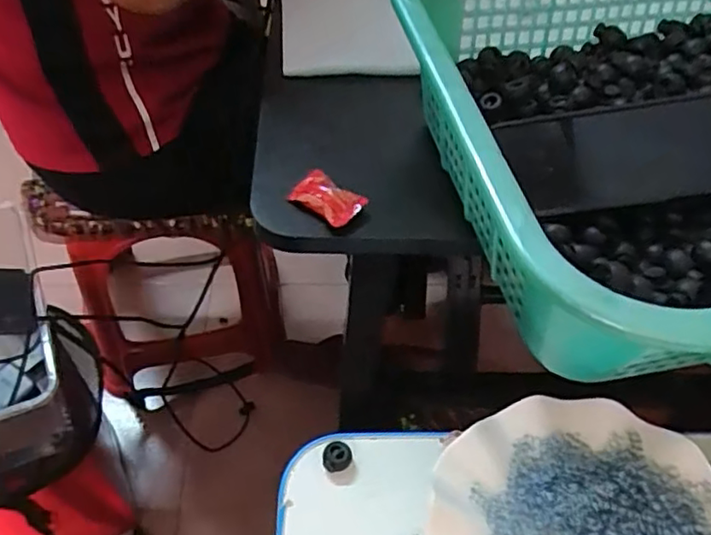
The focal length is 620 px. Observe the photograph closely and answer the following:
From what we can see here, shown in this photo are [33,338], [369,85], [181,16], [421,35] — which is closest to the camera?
[421,35]

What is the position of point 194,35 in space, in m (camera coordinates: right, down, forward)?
(-0.180, -0.257, 0.684)

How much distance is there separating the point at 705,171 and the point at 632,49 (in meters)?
0.13

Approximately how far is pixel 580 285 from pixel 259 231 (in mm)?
211

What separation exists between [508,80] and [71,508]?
0.83 meters

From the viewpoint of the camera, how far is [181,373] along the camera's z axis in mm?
1087

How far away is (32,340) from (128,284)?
0.55 m

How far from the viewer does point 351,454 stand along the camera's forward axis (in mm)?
382

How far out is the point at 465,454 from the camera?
37.5 centimetres

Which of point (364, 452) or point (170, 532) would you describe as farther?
point (170, 532)

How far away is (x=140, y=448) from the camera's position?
43.55 inches

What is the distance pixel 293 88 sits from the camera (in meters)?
0.48

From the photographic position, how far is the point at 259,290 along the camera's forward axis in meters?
1.01

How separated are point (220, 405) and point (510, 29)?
2.794ft

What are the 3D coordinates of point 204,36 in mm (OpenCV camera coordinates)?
(-169, -258, 688)

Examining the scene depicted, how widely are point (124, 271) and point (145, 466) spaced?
0.41 meters

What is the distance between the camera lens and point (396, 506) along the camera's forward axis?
371 mm

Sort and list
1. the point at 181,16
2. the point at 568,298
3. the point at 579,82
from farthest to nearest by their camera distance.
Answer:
the point at 181,16 > the point at 579,82 > the point at 568,298

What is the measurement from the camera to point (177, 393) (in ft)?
3.63

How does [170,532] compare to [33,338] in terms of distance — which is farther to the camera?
[170,532]

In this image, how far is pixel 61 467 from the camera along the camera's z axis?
0.71 metres

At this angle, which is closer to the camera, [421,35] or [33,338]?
[421,35]

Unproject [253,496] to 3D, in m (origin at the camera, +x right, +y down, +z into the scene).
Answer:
(-0.164, 0.363, 0.976)
